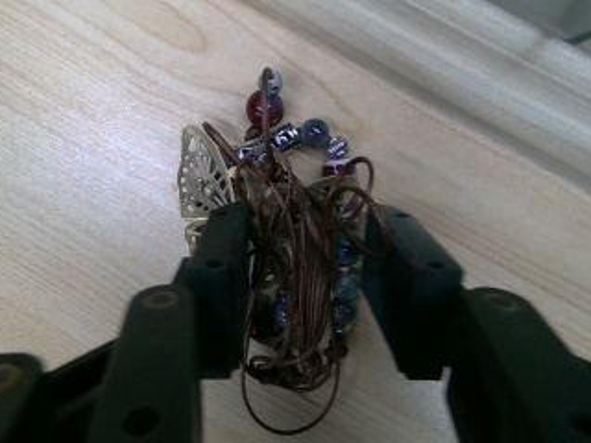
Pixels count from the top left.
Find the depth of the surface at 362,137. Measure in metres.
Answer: The depth is 0.110m.
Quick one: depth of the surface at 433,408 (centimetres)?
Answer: Looks like 12.4cm.
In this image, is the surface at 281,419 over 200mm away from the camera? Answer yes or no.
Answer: no
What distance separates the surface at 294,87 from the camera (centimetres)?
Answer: Close to 10.9cm.
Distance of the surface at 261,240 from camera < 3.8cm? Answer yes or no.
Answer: no
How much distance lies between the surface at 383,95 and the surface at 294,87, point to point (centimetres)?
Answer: ~2.4cm
